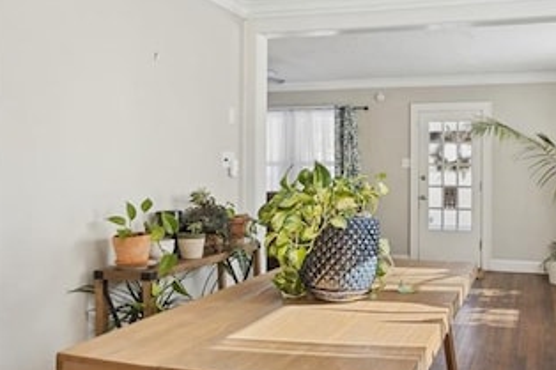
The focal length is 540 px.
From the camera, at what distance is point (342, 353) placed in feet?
3.64

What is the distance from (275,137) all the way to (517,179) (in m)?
3.02

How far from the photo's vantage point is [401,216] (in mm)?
6370

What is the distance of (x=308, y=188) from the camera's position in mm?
1611

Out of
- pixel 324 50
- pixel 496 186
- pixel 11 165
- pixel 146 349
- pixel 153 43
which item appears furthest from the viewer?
pixel 496 186

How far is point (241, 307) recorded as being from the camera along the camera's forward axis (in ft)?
5.11

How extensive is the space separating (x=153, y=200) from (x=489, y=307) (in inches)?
114

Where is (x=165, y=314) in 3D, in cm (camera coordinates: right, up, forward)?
(-28, -34, 151)

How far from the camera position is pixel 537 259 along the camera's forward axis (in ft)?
18.5

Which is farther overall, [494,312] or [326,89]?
[326,89]

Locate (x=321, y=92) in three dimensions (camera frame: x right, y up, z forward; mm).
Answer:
(563, 1152, 6754)

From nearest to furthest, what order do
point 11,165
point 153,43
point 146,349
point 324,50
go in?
point 146,349, point 11,165, point 153,43, point 324,50

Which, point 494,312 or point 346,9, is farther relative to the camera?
point 494,312

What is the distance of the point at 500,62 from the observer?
509 cm

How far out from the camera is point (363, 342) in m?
1.17

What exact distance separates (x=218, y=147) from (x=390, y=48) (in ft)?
6.70

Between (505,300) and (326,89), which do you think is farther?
(326,89)

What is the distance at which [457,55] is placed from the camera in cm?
485

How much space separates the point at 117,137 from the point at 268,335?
1.79 meters

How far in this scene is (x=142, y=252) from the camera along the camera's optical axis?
2624mm

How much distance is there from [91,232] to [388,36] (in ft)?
9.13

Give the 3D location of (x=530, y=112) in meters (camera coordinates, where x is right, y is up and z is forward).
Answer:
(2.79, 0.81, 5.59)

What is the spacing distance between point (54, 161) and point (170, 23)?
1.07m
